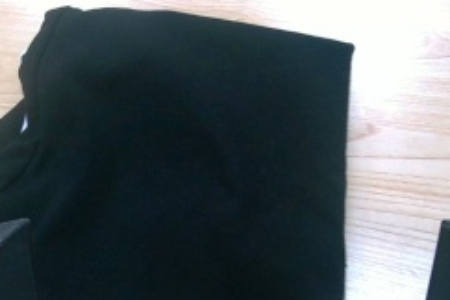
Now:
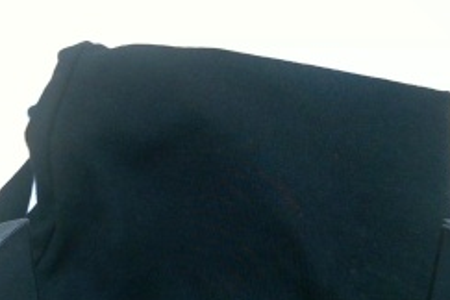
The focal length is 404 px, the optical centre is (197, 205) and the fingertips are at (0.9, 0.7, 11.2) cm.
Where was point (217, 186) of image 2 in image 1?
[162, 107]
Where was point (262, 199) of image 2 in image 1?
[195, 116]
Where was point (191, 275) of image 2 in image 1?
[142, 171]
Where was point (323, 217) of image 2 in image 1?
[241, 130]
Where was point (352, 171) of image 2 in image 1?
[267, 97]
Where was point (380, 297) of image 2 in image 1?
[280, 186]
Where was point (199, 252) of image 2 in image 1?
[148, 156]
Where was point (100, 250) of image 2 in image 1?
[73, 152]
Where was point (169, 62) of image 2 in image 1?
[130, 20]
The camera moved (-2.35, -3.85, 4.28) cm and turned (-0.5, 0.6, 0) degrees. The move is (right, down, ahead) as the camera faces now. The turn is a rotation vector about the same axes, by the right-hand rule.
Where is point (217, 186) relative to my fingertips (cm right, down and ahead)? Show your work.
Same point in image 1: (162, 107)
Lens distortion: small
With the camera's turn undone = (162, 107) rotated by (0.5, -0.6, 0) degrees = (158, 103)
Shift in y = 103 − 186 = -83 px
Pixels from centre = 103 − 205 = -102 px
Depth = (focal length × move down − pixels from centre × move ahead) / shift = (404 × (-3.85) − (-102) × 4.28) / (-83) = (-1555.4 − (-436.56)) / (-83) = -1118.84 / (-83) = 13.5 cm
Right of the camera = (x − centre x) × depth / focal length = (217 − 197) × 13.5 / 404 = 0.7 cm
Down from the camera = (y − centre y) × depth / focal length = (186 − 205) × 13.5 / 404 = -0.6 cm
Offset = (right, down, depth) − fingertips = (0.7, -0.6, 13.5) − (0.9, 0.7, 11.2) = (-0.2, -1.3, 2.3) cm
Between the fingers? no
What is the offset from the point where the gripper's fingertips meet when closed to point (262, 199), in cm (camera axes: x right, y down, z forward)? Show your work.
Same point in image 1: (195, 116)
Lens distortion: small
With the camera's turn undone = (195, 116) rotated by (0.5, -0.6, 0) degrees = (191, 112)
Shift in y = 112 − 199 = -87 px
Pixels from centre = 112 − 205 = -93 px
Depth = (focal length × move down − pixels from centre × move ahead) / shift = (404 × (-3.85) − (-93) × 4.28) / (-87) = (-1555.4 − (-398.04)) / (-87) = -1157.36 / (-87) = 13.3 cm
Right of the camera = (x − centre x) × depth / focal length = (262 − 197) × 13.3 / 404 = 2.1 cm
Down from the camera = (y − centre y) × depth / focal length = (199 − 205) × 13.3 / 404 = -0.2 cm
Offset = (right, down, depth) − fingertips = (2.1, -0.2, 13.3) − (0.9, 0.7, 11.2) = (1.2, -0.9, 2.1) cm
Between the fingers? no
